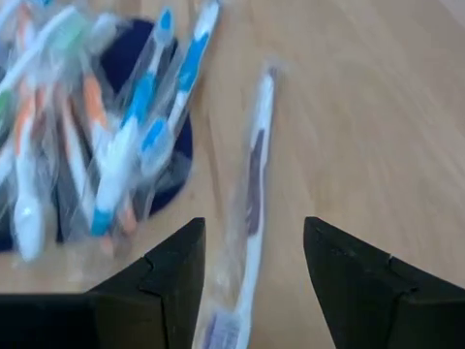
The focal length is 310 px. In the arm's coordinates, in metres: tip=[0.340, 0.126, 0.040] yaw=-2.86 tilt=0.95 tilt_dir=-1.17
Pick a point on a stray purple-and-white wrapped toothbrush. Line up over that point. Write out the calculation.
Stray purple-and-white wrapped toothbrush: pixel (245, 209)
Where the gripper would land: (261, 268)
Offset right in the image ≈ -0.006 m
Offset up in the image ≈ 0.030 m
Image right, in the arm's axes = (cos(yaw), sin(yaw)) = (cos(-2.86), sin(-2.86)) = (-0.961, -0.278)
Image up, in the arm's axes = (-sin(yaw), cos(yaw)) = (0.278, -0.961)
Move = offset right × image right + offset up × image up = -0.006 × (-0.961, -0.278) + 0.030 × (0.278, -0.961) = (0.014, -0.027) m
Target = tip + move = (0.340, 0.126) + (0.014, -0.027) = (0.354, 0.099) m
Length of the move = √(0.014² + (-0.027)²) = 0.030 m
Lined up before the move (within 0.02 m)? 0.030 ≥ 0.02, so no
